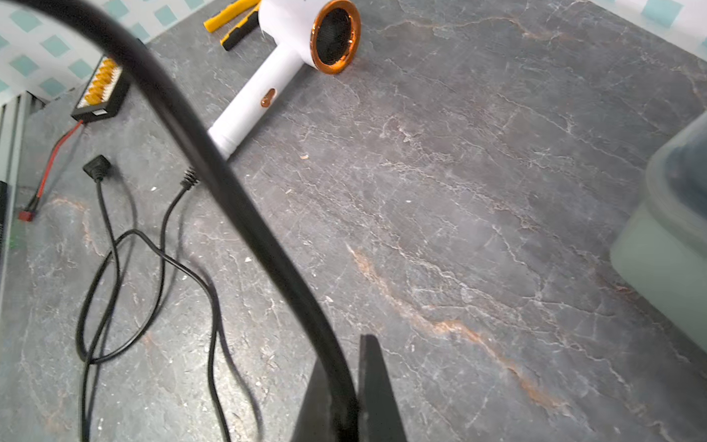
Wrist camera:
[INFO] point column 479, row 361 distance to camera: 0.247m
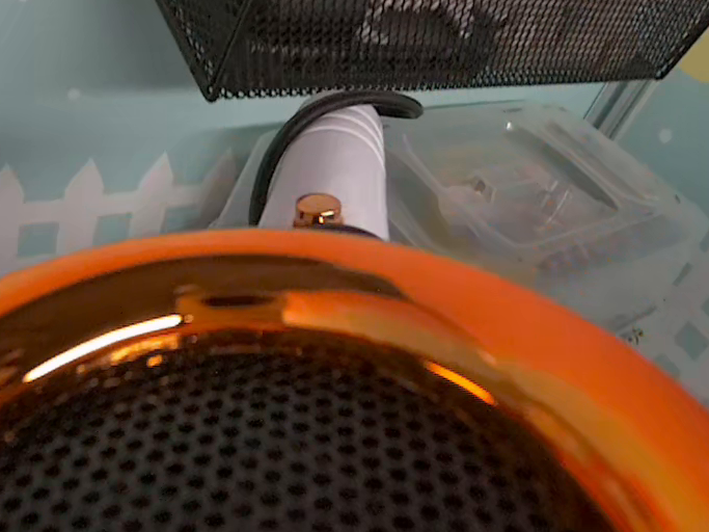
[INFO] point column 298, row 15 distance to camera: 0.279m
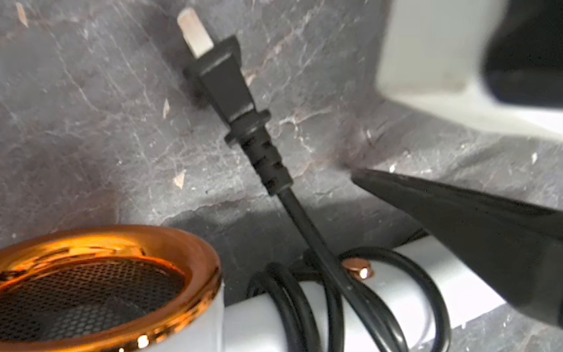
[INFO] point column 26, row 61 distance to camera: 0.121m
